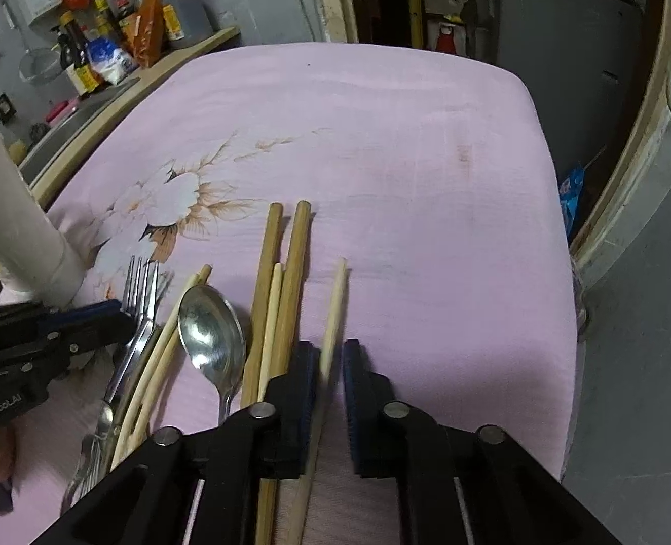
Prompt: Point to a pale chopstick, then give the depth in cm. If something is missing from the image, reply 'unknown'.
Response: <334, 312>, 13 centimeters

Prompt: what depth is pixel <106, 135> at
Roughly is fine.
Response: 35 centimeters

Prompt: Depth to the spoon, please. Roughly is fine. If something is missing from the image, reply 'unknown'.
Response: 12 centimeters

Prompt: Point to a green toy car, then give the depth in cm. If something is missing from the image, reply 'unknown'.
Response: unknown

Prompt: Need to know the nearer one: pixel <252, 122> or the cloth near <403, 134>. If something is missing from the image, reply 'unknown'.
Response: the cloth near <403, 134>

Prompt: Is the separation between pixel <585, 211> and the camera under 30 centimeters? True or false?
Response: false

